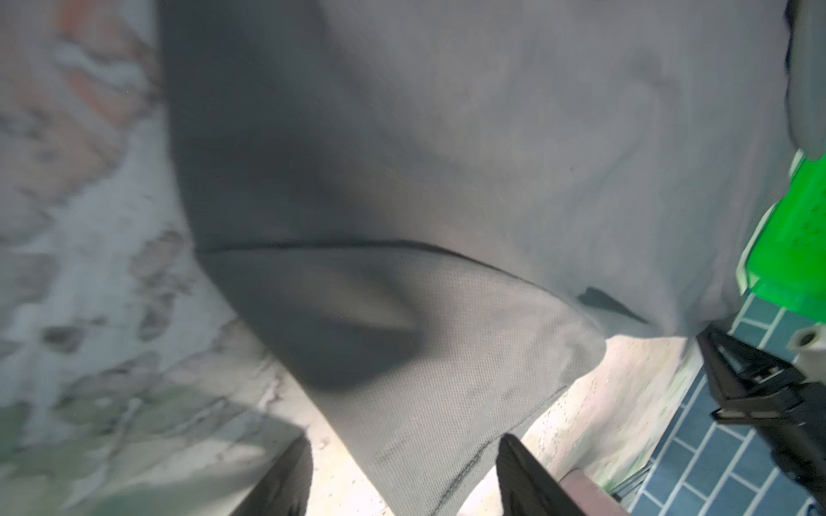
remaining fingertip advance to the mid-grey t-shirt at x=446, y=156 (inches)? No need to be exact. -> 1
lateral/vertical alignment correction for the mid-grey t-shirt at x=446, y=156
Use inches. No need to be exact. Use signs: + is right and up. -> (1, 3)
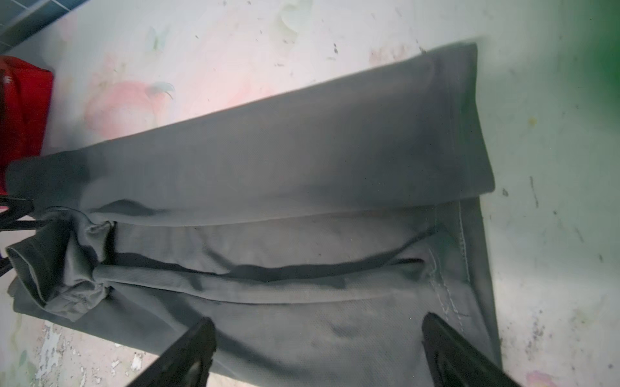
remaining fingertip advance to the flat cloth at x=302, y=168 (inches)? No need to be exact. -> 5
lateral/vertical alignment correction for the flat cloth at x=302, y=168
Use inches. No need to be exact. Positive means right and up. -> (0, 1)
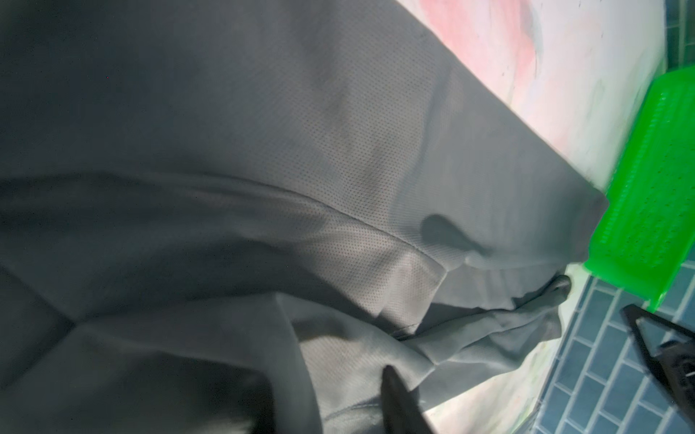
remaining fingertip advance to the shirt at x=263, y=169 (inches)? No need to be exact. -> 1
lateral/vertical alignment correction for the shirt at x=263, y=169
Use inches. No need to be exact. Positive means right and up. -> (-1, 3)
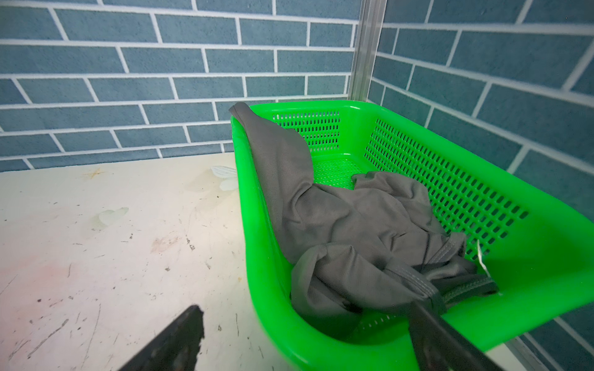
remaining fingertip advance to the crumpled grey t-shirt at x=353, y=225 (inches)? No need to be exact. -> 5
